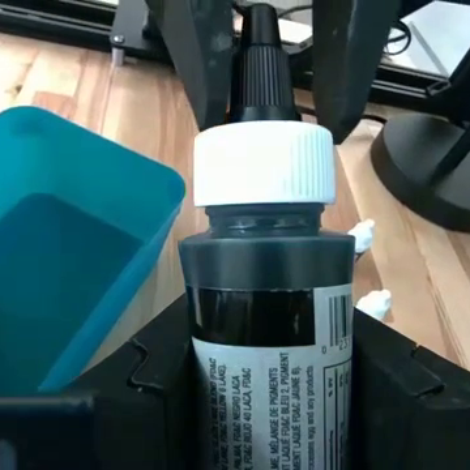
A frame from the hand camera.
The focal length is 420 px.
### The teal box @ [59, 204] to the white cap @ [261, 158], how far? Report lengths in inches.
10.5 in

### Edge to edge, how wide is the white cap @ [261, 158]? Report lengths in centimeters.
1.4 cm

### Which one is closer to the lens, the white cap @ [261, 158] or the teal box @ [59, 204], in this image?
the white cap

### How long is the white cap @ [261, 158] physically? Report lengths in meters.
0.025 m

